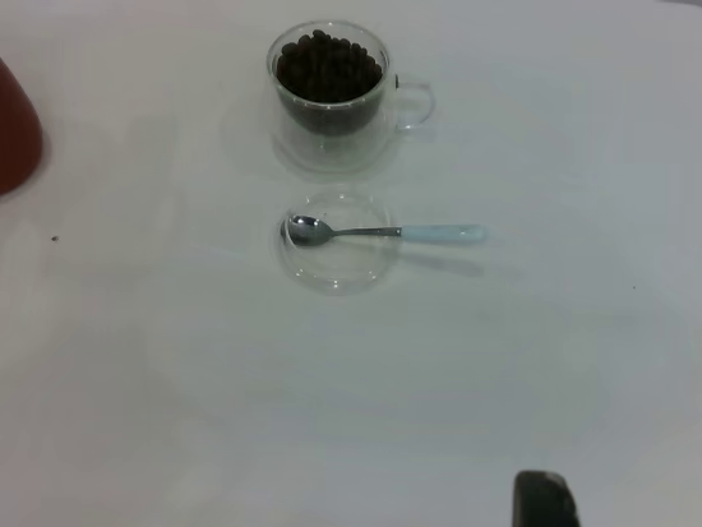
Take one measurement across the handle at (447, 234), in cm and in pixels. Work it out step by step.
True size: about 6.1 cm
Endpoints: (401, 234), (485, 234)
Size in the image = 485 - 401 = 84 px
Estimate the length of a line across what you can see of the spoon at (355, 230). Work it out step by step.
True size: about 14.8 cm
Endpoints: (281, 230), (485, 230)
Size in the image = 485 - 281 = 204 px
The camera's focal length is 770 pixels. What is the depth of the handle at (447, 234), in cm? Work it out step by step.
Distance = focal length * true size / size in the image = 770 * 6.1 / 84 = 55.9 cm
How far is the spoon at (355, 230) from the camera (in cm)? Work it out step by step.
Distance = focal length * true size / size in the image = 770 * 14.8 / 204 = 55.9 cm
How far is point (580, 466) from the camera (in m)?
0.483
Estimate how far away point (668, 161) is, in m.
0.609
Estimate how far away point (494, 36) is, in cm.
66.9
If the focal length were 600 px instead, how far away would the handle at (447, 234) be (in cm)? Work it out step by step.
Distance = focal length * true size / size in the image = 600 * 6.1 / 84 = 43.6 cm
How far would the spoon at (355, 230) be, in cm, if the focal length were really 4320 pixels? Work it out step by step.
Distance = focal length * true size / size in the image = 4320 * 14.8 / 204 = 313.4 cm
